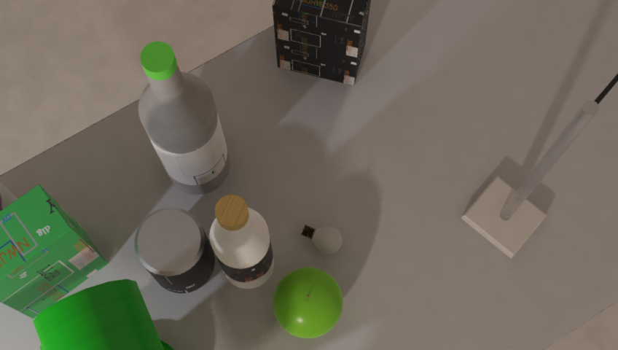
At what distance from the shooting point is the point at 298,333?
96.0cm

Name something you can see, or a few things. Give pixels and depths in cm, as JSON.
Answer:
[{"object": "can", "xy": [175, 249], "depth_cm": 92.4}, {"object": "box", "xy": [42, 253], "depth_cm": 87.5}]

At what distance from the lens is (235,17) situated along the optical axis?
6.235ft

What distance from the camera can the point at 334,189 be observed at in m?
1.058

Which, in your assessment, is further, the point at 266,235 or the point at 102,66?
the point at 102,66

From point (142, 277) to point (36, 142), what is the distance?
88.9 cm

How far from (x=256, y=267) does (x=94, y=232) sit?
0.755ft

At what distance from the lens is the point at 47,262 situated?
90.1cm

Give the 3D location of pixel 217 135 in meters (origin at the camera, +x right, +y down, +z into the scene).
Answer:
(-0.097, -0.041, 0.940)

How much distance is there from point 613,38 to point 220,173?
20.53 inches

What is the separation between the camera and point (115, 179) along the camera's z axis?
3.486 ft

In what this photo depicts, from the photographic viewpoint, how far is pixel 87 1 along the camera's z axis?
1.914m

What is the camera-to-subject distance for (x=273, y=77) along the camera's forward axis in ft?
3.616

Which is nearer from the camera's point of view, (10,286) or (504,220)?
(10,286)

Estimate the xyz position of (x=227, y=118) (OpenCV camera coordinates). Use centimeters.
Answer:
(-10.0, -6.9, 108.6)

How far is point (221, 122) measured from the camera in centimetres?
108.4

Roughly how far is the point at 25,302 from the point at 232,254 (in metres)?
0.248

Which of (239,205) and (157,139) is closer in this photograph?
(239,205)
